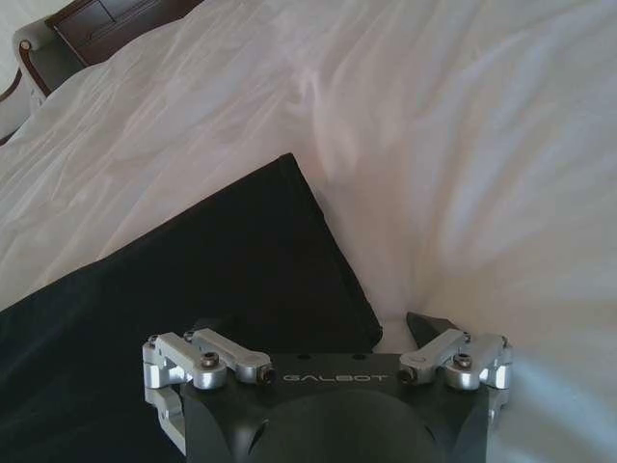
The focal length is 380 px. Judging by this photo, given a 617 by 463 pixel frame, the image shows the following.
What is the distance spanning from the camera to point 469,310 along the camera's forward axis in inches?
6.95

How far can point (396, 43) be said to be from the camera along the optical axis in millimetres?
342

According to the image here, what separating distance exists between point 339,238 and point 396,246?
0.127 ft

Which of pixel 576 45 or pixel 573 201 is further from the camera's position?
pixel 576 45

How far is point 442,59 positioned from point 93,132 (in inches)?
23.12

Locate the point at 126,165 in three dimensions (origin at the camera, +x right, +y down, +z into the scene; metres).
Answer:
(-0.219, -0.085, 0.464)

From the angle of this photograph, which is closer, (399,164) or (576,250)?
(576,250)

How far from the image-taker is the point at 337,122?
0.32 meters

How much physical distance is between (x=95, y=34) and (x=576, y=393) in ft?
10.74

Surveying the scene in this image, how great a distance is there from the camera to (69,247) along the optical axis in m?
0.39

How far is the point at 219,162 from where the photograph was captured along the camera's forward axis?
0.38 meters

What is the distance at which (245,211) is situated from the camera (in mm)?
270

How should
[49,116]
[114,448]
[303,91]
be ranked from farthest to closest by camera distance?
[49,116] > [303,91] > [114,448]

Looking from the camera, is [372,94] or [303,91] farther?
[303,91]

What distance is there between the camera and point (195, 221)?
282mm

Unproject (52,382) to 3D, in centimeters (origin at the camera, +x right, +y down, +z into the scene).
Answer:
(-16.9, 10.0, 25.2)

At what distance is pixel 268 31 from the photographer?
605 mm

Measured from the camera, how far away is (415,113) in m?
0.27

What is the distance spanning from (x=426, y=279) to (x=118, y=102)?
73.4 cm

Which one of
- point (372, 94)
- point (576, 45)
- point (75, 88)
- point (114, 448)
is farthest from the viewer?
point (75, 88)

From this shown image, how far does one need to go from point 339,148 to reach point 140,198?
226 mm

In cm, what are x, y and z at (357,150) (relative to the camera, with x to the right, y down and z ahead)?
(3.9, -6.2, 28.1)

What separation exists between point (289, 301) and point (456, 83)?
19.7 cm
